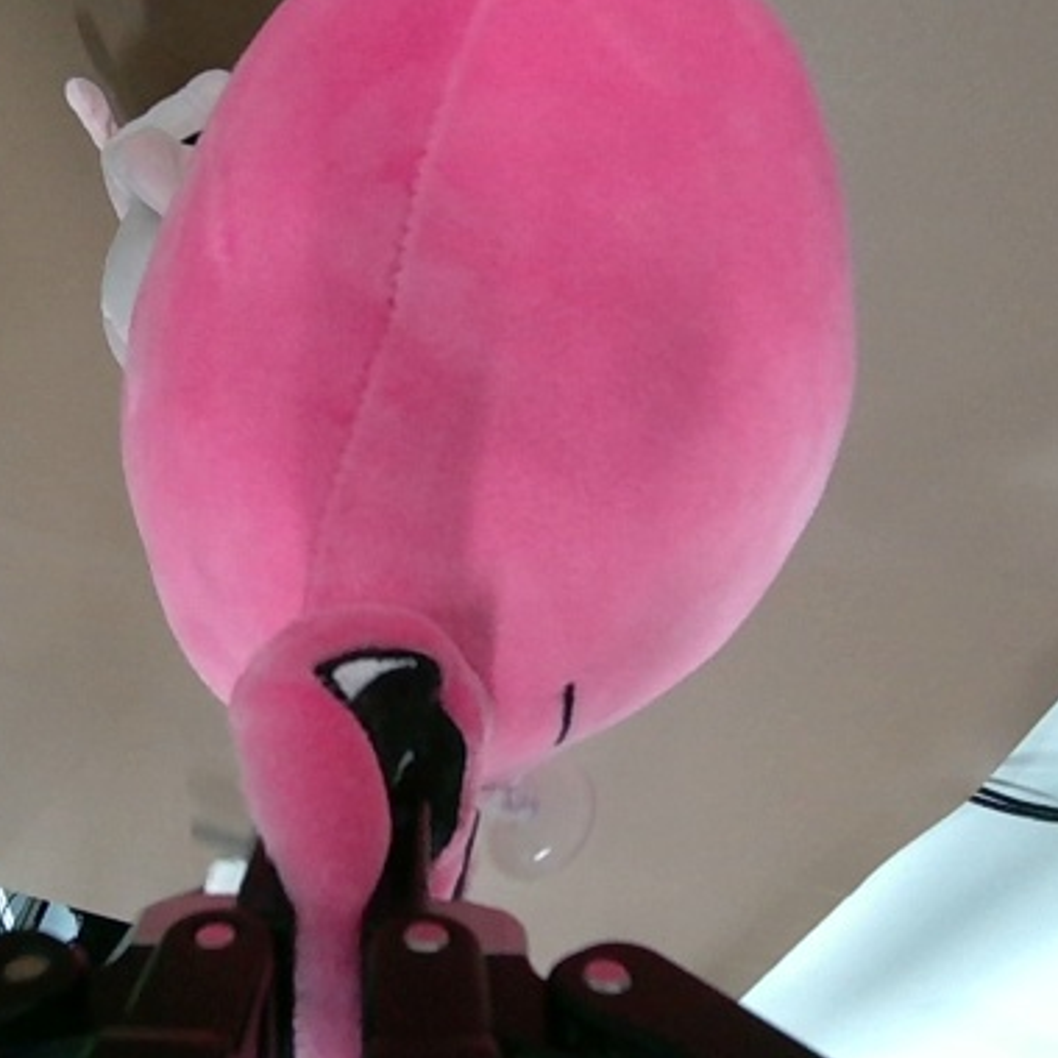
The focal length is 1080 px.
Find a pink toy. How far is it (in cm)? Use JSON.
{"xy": [491, 338], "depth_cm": 16.2}
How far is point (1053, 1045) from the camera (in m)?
1.112
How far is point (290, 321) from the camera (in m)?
0.163
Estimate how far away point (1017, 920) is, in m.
0.942
